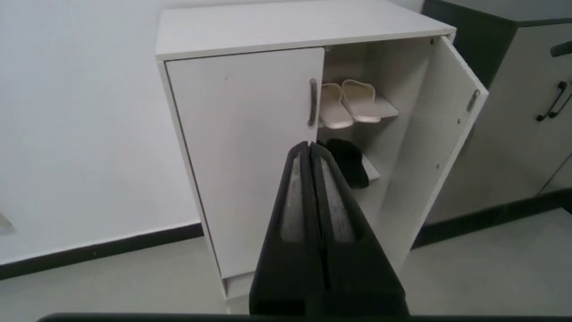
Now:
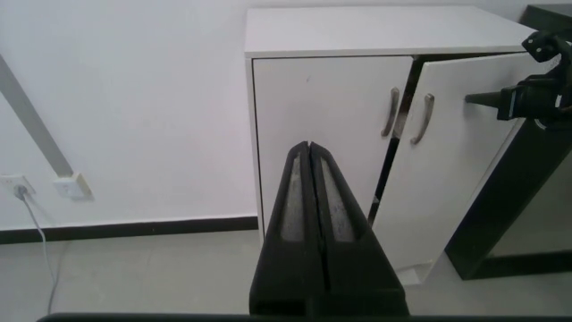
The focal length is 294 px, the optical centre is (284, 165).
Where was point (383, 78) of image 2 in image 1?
[300, 70]
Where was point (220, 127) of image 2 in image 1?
[153, 135]
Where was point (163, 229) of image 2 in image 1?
[106, 251]
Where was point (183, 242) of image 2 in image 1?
[131, 261]
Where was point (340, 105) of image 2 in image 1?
[264, 100]
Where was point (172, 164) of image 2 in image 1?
[106, 179]
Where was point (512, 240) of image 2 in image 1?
[442, 208]
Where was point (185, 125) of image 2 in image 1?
[114, 137]
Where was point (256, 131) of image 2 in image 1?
[181, 134]
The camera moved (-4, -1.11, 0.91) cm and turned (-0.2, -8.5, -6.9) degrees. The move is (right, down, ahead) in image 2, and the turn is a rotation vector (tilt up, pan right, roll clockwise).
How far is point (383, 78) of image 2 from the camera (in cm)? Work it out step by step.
In image 1: (300, 70)
Lens distortion: small
With the camera's turn undone = (300, 70) rotated by (0.2, 8.5, 6.9) degrees = (356, 72)
Disparity in x = 356 - 383 = -27 px
Pixels from centre = 356 - 284 = 72 px
Depth = (focal length * move right - pixels from centre * move ahead) / disparity = (294 * (-4) - 72 * 0.91) / (-27) = (-1176 - 65.52) / (-27) = -1241.52 / (-27) = 46.0 cm
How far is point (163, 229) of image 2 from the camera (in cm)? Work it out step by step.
In image 1: (106, 251)
Lens distortion: small
With the camera's turn undone = (106, 251) rotated by (0.2, 8.5, 6.9) degrees = (153, 226)
Disparity in x = 153 - 163 = -10 px
Pixels from centre = 153 - 284 = -131 px
Depth = (focal length * move right - pixels from centre * move ahead) / disparity = (294 * (-4) - (-131) * 0.91) / (-10) = (-1176 - (-119.21)) / (-10) = -1056.79 / (-10) = 105.7 cm
